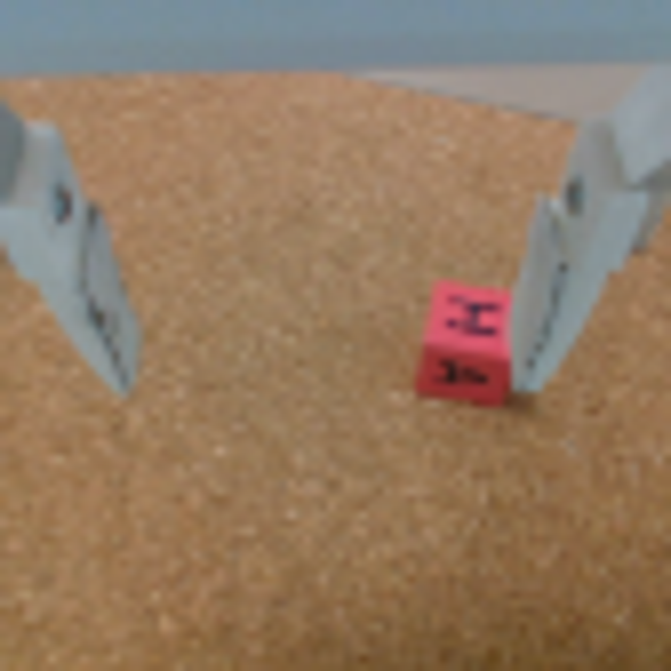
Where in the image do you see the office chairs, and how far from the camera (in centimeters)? I can't spot any office chairs.
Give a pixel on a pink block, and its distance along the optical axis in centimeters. [467, 347], 31.8 centimetres
